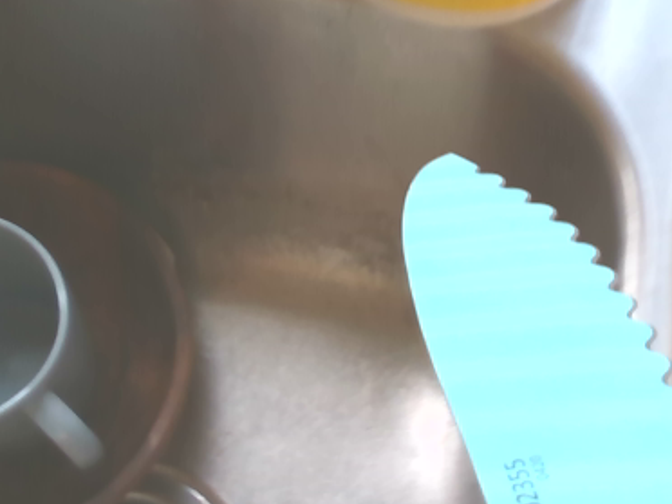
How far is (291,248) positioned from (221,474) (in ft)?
0.368

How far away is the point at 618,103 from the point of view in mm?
350

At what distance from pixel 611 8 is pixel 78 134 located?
0.253 metres

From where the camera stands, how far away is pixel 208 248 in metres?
0.539

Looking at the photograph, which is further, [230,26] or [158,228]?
[158,228]

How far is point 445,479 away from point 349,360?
7.3 centimetres

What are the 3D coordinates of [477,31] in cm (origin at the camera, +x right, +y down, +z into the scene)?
(4.8, -7.4, 36.9)

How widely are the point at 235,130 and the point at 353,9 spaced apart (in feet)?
0.389

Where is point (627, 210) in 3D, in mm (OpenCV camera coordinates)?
(92, -13, 341)

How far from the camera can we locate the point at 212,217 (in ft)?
1.756

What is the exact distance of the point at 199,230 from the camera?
0.538 m

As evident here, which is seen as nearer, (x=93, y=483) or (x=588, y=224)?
(x=588, y=224)

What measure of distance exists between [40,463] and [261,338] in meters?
0.115

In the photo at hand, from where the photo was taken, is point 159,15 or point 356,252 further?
point 356,252

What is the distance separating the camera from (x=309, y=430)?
0.517 meters

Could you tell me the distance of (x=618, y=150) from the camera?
1.140ft

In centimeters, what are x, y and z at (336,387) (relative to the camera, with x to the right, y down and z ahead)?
(0.0, 6.5, 52.3)

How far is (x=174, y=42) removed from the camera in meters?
0.424

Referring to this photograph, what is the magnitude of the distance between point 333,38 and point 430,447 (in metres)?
0.210

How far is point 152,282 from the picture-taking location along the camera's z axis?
0.499 m

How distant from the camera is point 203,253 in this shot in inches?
21.21
